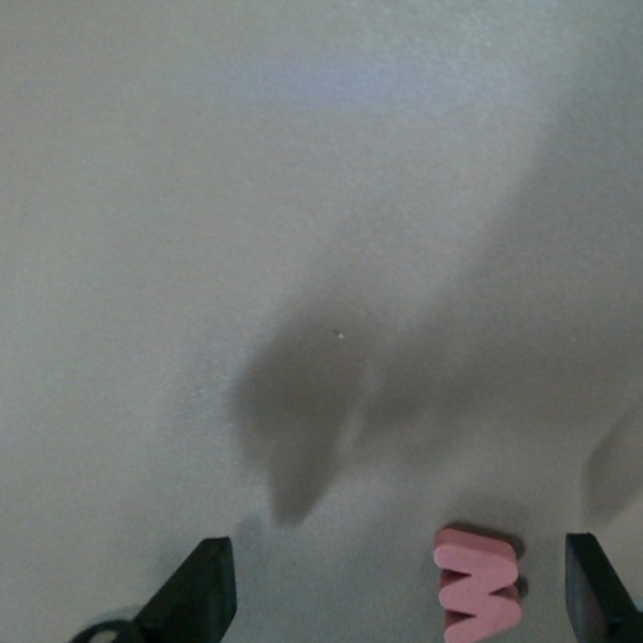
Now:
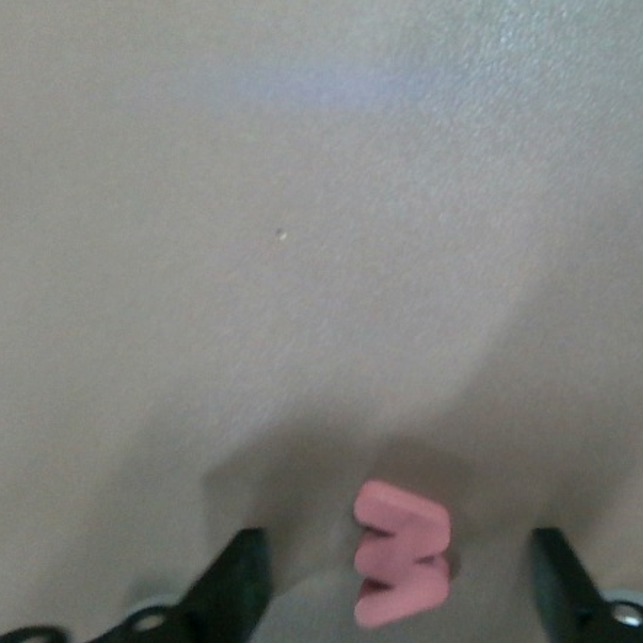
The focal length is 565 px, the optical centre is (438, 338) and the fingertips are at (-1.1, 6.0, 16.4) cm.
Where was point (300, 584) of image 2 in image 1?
[393, 616]
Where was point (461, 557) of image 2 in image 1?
[528, 583]
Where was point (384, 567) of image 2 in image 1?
[465, 601]
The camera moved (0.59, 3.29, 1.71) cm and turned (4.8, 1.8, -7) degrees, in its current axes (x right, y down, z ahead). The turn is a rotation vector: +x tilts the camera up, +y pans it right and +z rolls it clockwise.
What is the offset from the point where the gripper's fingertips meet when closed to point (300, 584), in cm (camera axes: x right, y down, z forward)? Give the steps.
Same point in image 1: (393, 616)
Lens distortion: small
With the camera's turn undone = (393, 616) rotated by (-4.8, -1.8, 7) degrees = (334, 669)
Disparity in y = 669 − 584 = 85 px
Pixels from centre = 669 − 338 = 331 px
Depth = (focal length × move down − pixels from centre × move ahead) / disparity = (565 × 3.29 − 331 × 1.71) / 85 = (1858.85 − 566.01) / 85 = 1292.84 / 85 = 15.2 cm
Right of the camera = (x − centre x) × depth / focal length = (300 − 438) × 15.2 / 565 = -3.7 cm
Down from the camera = (y − centre y) × depth / focal length = (584 − 338) × 15.2 / 565 = 6.6 cm
Offset = (right, down, depth) − fingertips = (-3.7, 6.6, 15.2) − (-1.1, 6.0, 16.4) = (-2.6, 0.6, -1.2) cm
Is that point where the fingertips would close? maybe
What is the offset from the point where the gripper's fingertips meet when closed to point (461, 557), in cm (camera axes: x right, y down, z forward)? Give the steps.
Same point in image 1: (528, 583)
Lens distortion: small
With the camera's turn undone = (528, 583) rotated by (-4.8, -1.8, 7) degrees = (479, 649)
Disparity in y = 649 − 557 = 92 px
Pixels from centre = 649 − 338 = 311 px
Depth = (focal length × move down − pixels from centre × move ahead) / disparity = (565 × 3.29 − 311 × 1.71) / 92 = (1858.85 − 531.81) / 92 = 1327.04 / 92 = 14.4 cm
Right of the camera = (x − centre x) × depth / focal length = (461 − 438) × 14.4 / 565 = 0.6 cm
Down from the camera = (y − centre y) × depth / focal length = (557 − 338) × 14.4 / 565 = 5.6 cm
Offset = (right, down, depth) − fingertips = (0.6, 5.6, 14.4) − (-1.1, 6.0, 16.4) = (1.7, -0.4, -2.0) cm
Is that point where the fingertips would close? yes
